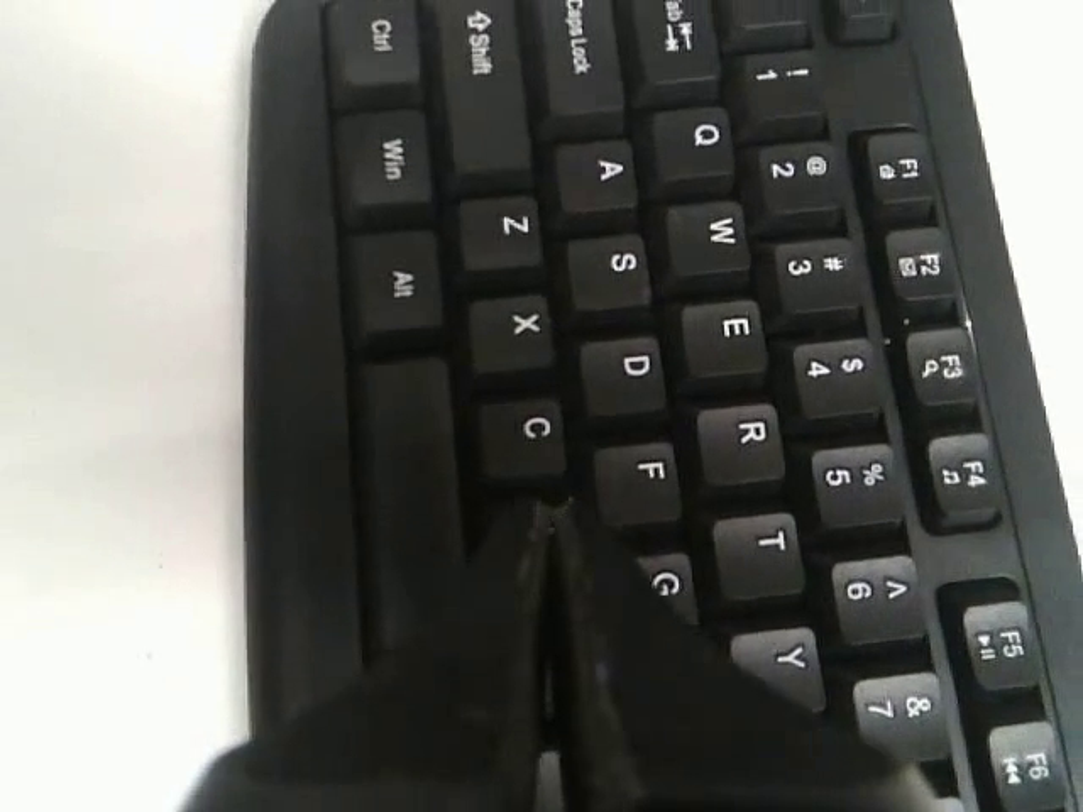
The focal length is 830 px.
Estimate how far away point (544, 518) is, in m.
0.109
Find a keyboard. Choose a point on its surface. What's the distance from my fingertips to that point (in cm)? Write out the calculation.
Where the fingertips would meet: at (551, 605), depth ≈ 12.0 cm
Keyboard: at (652, 261), depth ≈ 15.7 cm
Ahead = object depth - fingertip depth = 15.7 - 12.0 = 3.7 cm
Right of the fingertips ≈ 2.0 cm
Down from the fingertips ≈ -5.4 cm
Total distance = sqrt(ahead^2 + right^2 + down^2) = sqrt(3.7^2 + 2.0^2 + (-5.4)^2) = 6.8 cm
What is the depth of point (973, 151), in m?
0.164
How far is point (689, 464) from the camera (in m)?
0.148
